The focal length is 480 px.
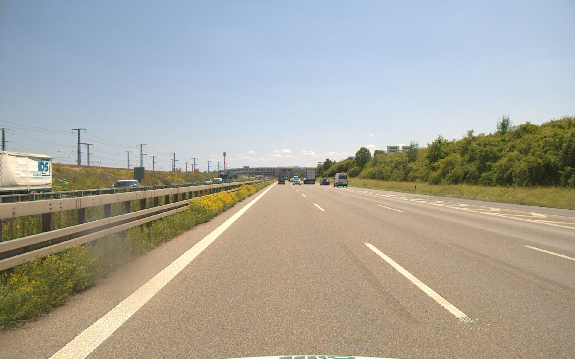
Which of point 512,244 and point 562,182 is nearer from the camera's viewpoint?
point 512,244

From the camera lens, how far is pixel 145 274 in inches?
293

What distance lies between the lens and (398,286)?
6783 millimetres

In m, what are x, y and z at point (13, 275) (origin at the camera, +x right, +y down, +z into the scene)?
(-3.15, 1.06, 5.47)

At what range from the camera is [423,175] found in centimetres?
7298

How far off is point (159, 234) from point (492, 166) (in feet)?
149

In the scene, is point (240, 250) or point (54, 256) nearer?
point (54, 256)

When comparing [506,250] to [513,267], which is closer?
[513,267]

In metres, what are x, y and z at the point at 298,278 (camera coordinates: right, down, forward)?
(0.09, 1.45, 7.22)

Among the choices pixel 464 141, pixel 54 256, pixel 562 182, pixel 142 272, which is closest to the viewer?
pixel 54 256

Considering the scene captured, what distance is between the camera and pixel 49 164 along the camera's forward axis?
38152 mm

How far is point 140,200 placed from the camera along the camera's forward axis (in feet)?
40.8

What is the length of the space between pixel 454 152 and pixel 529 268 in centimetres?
6080

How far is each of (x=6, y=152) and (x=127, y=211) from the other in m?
27.1

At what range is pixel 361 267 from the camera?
320 inches

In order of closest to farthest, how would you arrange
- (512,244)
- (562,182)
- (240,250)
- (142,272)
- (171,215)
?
(142,272) → (240,250) → (512,244) → (171,215) → (562,182)

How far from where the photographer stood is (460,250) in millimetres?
10234

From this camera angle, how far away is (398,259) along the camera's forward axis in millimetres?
8986

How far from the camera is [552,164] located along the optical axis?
39.3 m

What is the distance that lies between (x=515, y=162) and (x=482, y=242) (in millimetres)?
38316

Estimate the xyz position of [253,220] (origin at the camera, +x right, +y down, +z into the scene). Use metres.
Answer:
(-1.37, 1.46, 17.04)

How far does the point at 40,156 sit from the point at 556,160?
1593 inches

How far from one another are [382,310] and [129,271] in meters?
4.13
